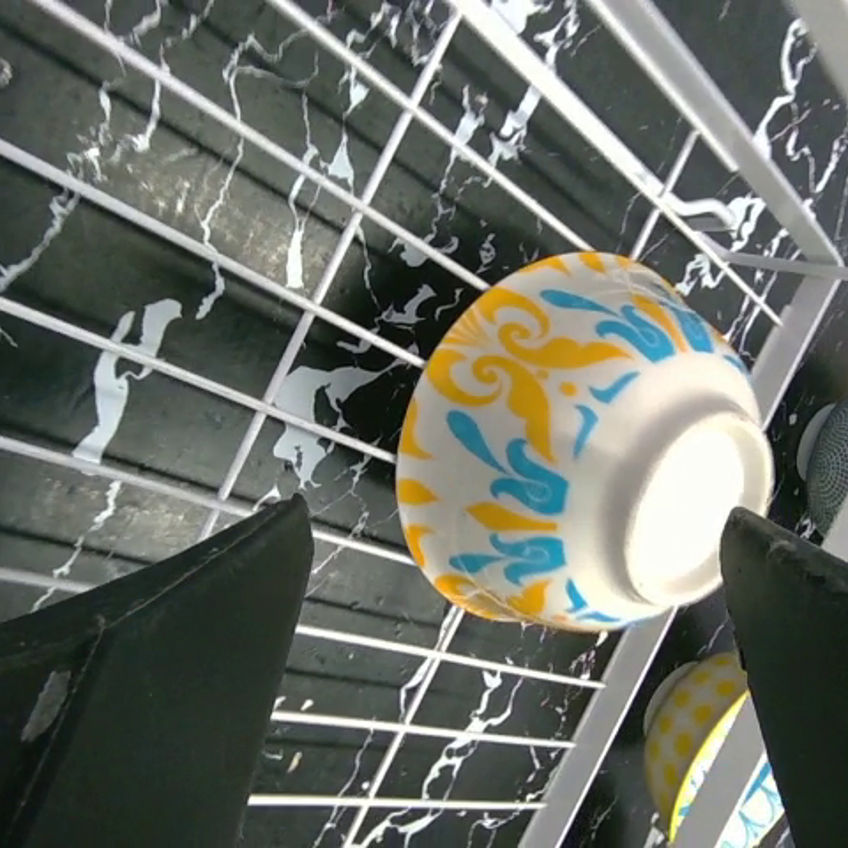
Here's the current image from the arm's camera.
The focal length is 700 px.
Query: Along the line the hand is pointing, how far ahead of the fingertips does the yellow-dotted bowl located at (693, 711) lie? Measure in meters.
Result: Approx. 0.027 meters.
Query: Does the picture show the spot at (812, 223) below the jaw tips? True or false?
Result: False.
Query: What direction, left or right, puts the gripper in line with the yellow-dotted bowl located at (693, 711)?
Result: It's right for the yellow-dotted bowl located at (693, 711).
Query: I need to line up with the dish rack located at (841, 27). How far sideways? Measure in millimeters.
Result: Looks like 69 millimeters right.
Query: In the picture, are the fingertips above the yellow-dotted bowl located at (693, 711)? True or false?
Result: True.
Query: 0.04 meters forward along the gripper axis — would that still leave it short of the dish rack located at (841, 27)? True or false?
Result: true
